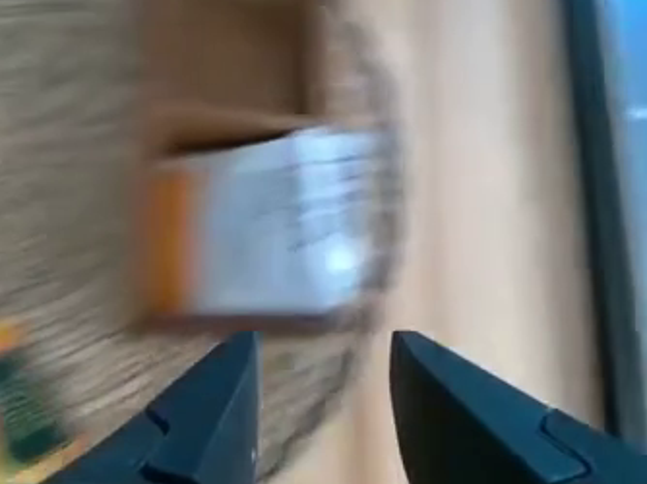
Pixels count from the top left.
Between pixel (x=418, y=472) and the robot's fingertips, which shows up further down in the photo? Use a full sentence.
Pixel (x=418, y=472) is further down in the photo.
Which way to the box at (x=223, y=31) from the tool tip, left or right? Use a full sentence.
In the photo, the box at (x=223, y=31) is found to the left of the gripper.
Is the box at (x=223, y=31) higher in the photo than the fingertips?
Yes.
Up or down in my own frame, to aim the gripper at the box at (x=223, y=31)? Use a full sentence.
To aim directly at the box at (x=223, y=31), the end effector must shift, in its own frame, up.
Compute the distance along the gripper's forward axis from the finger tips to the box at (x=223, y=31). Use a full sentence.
Ignoring sideways offset, the box at (x=223, y=31) is ahead of the fingertips along the gripper's axis by 198 mm.
